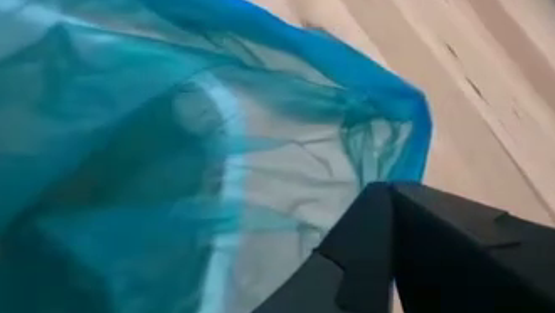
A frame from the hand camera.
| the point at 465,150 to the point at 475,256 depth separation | 38.4 centimetres |
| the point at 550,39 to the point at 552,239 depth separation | 41.1 centimetres |
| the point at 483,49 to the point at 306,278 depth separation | 40.6 centimetres |
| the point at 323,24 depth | 48.5 centimetres |
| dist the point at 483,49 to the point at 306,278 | 46.0 centimetres |
